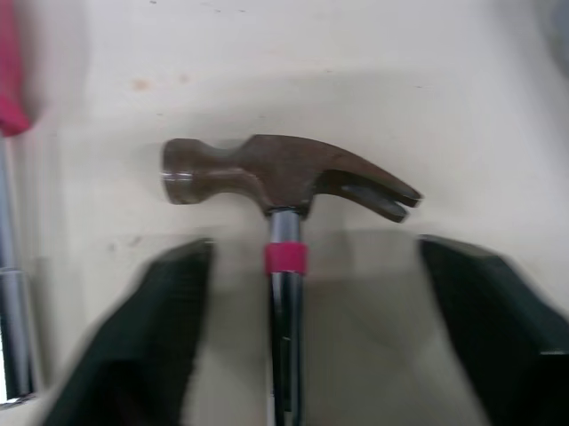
Is distance camera to the spot at pixel column 260, row 267 smaller than 5 cm? Write 1 for yes and 0 for no. -> 0
So how far is the spot at pixel column 339, row 378 from the spot at pixel column 260, row 267? (in cm) Just the number. -> 3.6
How much further from the lens than the spot at pixel column 302, row 311 is the spot at pixel column 231, row 86? (in cm) Just the number. -> 3.4
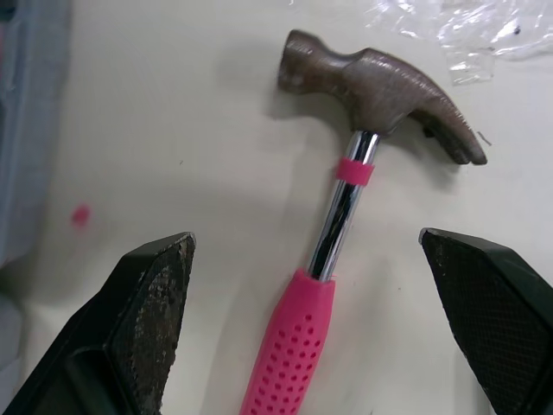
Is distance camera to the spot at pixel column 503, row 379 smaller than 9 cm? Write 1 for yes and 0 for no. -> 1
So how far is the spot at pixel column 503, row 379 from the spot at pixel column 368, row 164? (in cm) Just the number. -> 6.8
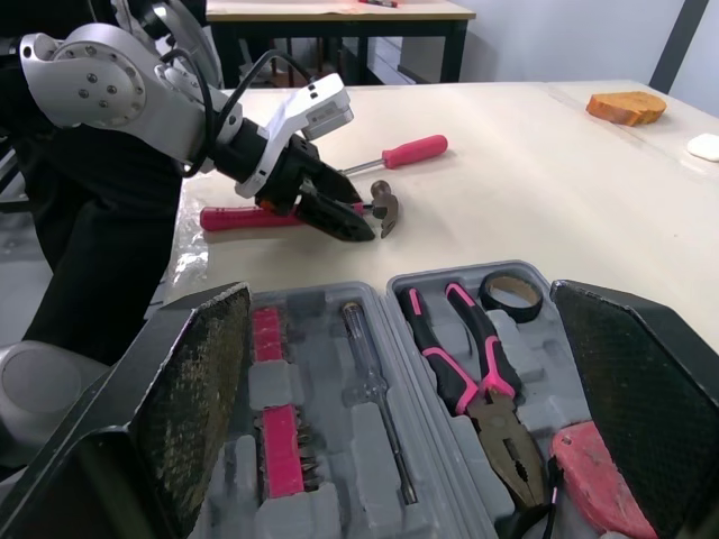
Is distance camera to the spot at pixel column 648, row 322 smaller than 3.5 cm? Write 1 for yes and 0 for no. -> 0
So how far is the spot at pixel column 563, row 484 from the spot at pixel column 239, row 316? (in cm) Just the number. -> 19.5
